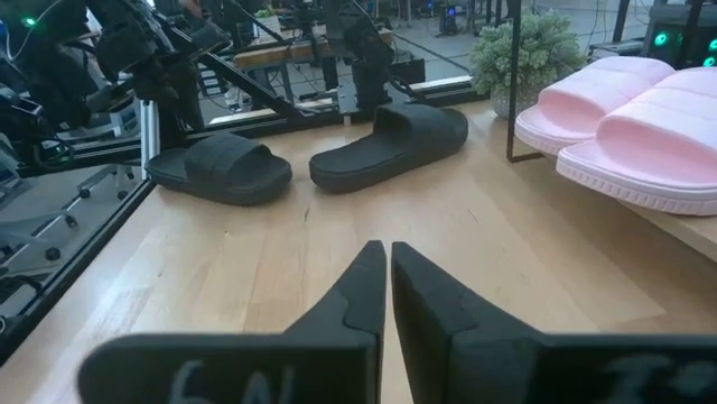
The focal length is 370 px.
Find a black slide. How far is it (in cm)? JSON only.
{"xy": [419, 135], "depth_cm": 44.5}
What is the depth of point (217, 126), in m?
0.681
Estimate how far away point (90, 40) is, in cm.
42.5
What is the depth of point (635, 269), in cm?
27.0
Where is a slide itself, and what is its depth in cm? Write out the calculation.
Location: (556, 124)
Opposite edges: (528, 145), (637, 57)
Apparent size = √((637 − 528)² + (145 − 57)²) = 140 px
Actual size ≈ 12.9 cm
Distance from the camera = focal length × actual size ÷ apparent size = 370 × 12.9 ÷ 140 = 34.1 cm
